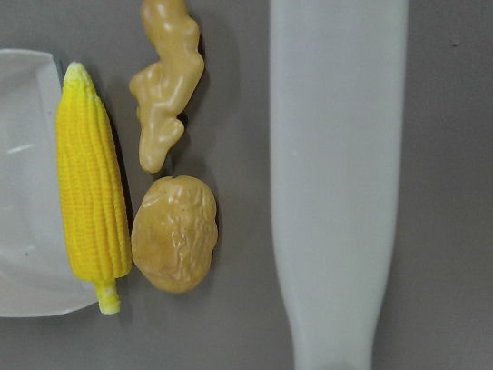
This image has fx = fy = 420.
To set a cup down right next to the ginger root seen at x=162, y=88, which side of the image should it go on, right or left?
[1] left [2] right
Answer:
1
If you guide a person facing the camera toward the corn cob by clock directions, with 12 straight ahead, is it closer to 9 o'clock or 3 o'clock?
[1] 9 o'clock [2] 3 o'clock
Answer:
2
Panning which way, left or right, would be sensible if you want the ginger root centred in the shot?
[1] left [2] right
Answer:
1
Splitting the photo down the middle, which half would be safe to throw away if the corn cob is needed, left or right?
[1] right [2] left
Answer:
1
